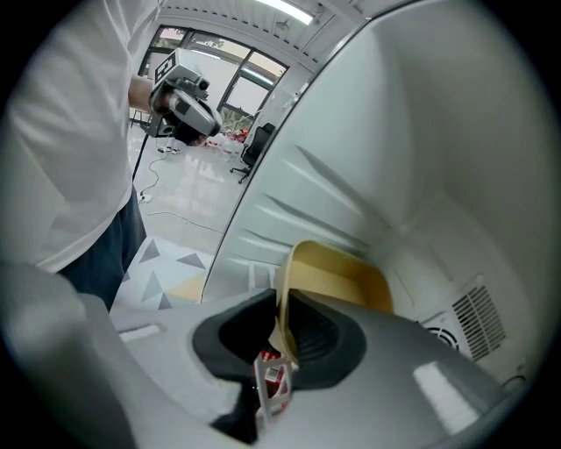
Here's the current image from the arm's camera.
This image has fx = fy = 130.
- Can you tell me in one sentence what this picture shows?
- A fisheye view from a gripper shows a yellow container inside a white appliance-like compartment, with a person in a white shirt standing at the left.
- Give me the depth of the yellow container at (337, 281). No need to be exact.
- 0.16 m.
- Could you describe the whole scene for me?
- The gripper's dark fingers are at a yellow container inside a pale, smooth-walled compartment with a slotted vent. To the left, someone in a white shirt and dark bottoms holds a grey and black device. Behind them is a bright room with large windows, a shiny floor, a black office chair and a mat patterned with triangles.
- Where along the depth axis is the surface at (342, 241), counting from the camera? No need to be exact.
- 0.15 m.
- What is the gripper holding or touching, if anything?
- A yellow container.
